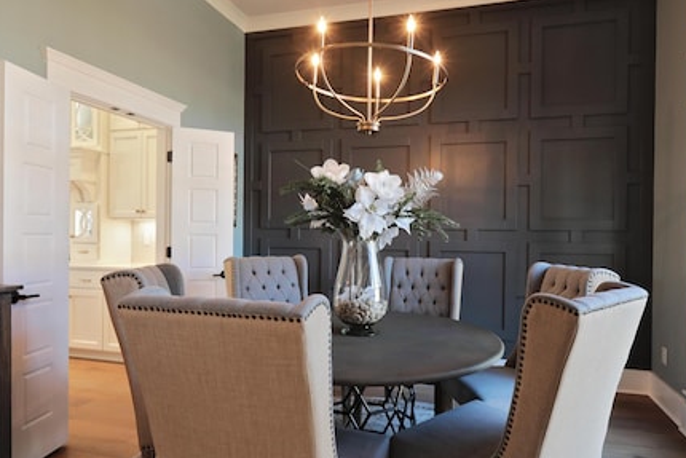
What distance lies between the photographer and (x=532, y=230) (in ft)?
12.1

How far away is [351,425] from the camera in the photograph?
253 cm

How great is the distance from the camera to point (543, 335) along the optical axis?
112 cm

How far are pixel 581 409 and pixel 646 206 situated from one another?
9.29 feet

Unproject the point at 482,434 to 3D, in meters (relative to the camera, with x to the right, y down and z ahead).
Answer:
(0.49, 0.71, 1.52)

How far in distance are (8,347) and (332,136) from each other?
2981mm

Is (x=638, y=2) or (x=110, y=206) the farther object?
(x=110, y=206)

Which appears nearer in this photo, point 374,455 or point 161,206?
point 374,455

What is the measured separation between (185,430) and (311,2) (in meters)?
3.95

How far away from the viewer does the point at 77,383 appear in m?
3.68

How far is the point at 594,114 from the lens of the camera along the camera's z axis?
3.55 meters

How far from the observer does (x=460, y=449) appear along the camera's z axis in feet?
4.78

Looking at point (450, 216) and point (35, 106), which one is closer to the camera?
point (35, 106)

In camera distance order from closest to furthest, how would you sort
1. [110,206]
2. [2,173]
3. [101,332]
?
[2,173], [101,332], [110,206]

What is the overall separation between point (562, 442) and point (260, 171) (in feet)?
12.4

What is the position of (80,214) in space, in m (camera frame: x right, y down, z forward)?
(-2.83, -0.15, 5.13)

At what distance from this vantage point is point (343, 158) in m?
4.25

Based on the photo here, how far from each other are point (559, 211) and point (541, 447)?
2847mm

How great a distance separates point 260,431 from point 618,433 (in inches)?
101

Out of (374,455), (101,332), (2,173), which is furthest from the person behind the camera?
(101,332)

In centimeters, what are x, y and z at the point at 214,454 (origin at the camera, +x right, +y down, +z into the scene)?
(-32, 57, 116)

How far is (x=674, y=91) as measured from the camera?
3.04m

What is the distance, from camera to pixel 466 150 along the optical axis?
3.90 metres
